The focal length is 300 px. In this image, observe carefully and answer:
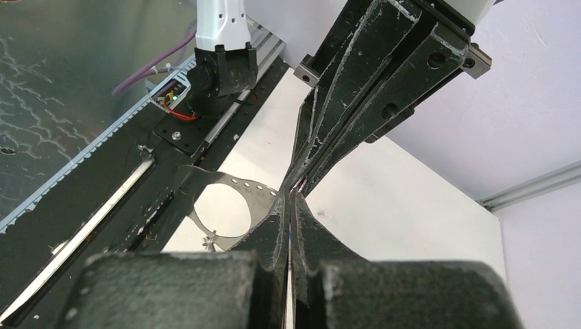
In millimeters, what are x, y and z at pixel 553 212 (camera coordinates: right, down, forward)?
(617, 112, 691)

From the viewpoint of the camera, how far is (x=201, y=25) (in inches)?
15.45

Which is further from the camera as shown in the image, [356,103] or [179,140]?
[179,140]

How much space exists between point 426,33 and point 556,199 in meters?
0.814

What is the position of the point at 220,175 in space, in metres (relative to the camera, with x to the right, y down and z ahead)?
(-0.119, 0.018, 0.482)

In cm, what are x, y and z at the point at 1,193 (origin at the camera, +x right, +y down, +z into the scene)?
(-33.6, 3.3, 33.7)

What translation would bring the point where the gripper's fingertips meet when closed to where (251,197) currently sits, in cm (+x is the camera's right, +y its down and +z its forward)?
(-6.6, 3.8, 34.0)

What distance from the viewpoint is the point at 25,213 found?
33.8 cm

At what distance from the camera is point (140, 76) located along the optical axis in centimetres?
48.9

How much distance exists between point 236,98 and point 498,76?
1.775 ft

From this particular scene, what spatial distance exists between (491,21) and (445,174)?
0.423 metres

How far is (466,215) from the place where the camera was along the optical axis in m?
0.743

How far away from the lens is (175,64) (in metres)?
0.540

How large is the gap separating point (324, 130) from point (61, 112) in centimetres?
42.2

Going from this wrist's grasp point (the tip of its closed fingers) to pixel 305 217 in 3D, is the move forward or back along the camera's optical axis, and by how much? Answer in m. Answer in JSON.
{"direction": "back", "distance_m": 0.043}

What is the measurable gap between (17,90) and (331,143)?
464 millimetres

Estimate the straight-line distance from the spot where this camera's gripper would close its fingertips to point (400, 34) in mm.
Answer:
93

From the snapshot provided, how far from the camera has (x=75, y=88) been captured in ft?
1.419

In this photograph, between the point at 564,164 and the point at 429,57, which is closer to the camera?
the point at 429,57

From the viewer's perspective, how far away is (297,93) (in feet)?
2.183

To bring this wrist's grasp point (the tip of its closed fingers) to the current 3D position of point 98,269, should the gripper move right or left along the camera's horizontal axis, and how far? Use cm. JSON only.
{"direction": "left", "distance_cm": 2.0}

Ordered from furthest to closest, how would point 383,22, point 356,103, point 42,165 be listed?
1. point 42,165
2. point 356,103
3. point 383,22

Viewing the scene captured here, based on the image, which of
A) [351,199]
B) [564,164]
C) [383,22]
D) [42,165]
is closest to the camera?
[383,22]

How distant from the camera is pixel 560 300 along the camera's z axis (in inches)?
23.16

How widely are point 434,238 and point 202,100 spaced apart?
1.820 ft

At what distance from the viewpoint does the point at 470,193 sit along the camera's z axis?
85.8cm

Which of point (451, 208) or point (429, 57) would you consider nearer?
point (429, 57)
